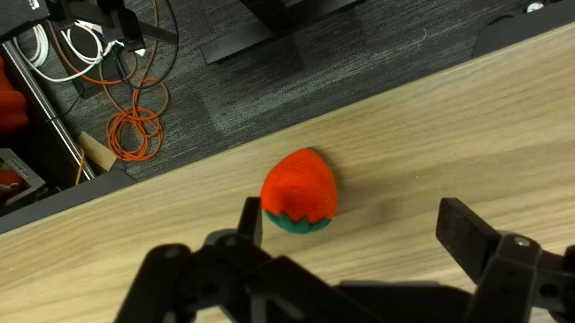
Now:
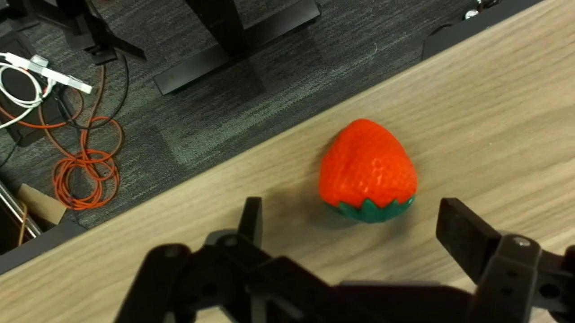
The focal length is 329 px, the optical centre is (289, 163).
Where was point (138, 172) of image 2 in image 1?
[179, 134]
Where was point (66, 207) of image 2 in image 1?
[116, 157]
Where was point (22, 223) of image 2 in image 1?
[79, 166]
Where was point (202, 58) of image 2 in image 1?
[246, 31]
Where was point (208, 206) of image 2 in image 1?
[177, 195]
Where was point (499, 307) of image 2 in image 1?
on the gripper
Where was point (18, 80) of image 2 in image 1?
[83, 37]
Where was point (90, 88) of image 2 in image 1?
[143, 51]
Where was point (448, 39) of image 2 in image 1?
[503, 32]
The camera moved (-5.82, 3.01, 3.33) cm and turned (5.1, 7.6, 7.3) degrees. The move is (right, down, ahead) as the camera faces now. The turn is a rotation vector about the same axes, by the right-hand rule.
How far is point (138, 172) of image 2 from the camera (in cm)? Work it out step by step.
Match in image 1: (179, 134)
Lens distortion: small
With the camera's turn undone = (179, 134) rotated by (-5.1, -7.6, -7.3) degrees = (127, 180)
Disparity in x = 127 - 138 = -11 px
Pixels from centre = 127 - 289 = -162 px
Depth = (focal length × move right - pixels from centre × move ahead) / disparity = (329 × (-5.82) - (-162) × 3.33) / (-11) = (-1914.78 - (-539.46)) / (-11) = -1375.32 / (-11) = 125.0 cm
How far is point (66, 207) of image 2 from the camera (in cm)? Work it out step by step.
Match in image 1: (116, 157)
Lens distortion: small
With the camera's turn undone = (116, 157) rotated by (-5.1, -7.6, -7.3) degrees = (57, 214)
Disparity in x = 57 - 66 = -9 px, too small to triangulate
Depth ≈ 125.2 cm
